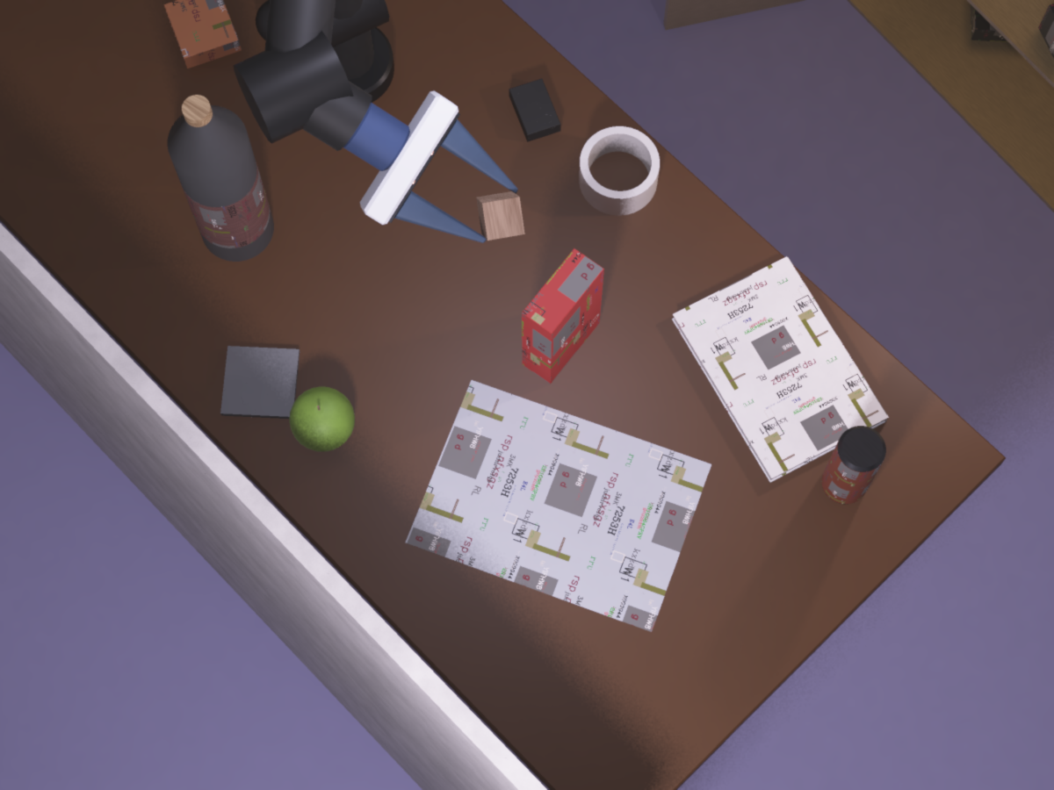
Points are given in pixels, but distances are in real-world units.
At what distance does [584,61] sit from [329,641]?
4.753 ft

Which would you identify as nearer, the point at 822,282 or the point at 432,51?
the point at 432,51

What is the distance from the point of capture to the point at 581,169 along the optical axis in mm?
2360

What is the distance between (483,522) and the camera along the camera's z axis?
2.267 meters

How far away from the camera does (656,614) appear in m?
2.231

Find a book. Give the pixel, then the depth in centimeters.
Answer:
[778, 368], 231.1 centimeters

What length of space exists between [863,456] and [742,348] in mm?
235

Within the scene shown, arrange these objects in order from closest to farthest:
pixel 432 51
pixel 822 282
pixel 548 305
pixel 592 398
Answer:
pixel 548 305, pixel 592 398, pixel 432 51, pixel 822 282

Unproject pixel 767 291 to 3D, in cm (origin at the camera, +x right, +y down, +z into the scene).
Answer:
(28.4, -12.2, 234.2)

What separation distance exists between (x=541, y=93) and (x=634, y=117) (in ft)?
3.554

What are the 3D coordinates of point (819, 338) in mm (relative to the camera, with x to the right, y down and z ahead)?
(342, -66, 2323)

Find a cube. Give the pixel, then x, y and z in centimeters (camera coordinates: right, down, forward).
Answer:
(500,215), at (-2.7, -18.0, 198.5)

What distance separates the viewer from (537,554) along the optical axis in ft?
7.396

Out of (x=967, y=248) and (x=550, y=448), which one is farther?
(x=967, y=248)

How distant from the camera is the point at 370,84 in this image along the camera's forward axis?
2413 mm

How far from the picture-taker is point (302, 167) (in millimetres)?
2416

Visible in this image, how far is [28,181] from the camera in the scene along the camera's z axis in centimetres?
241.1

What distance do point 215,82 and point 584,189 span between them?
0.481 m

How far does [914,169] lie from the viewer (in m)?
3.452
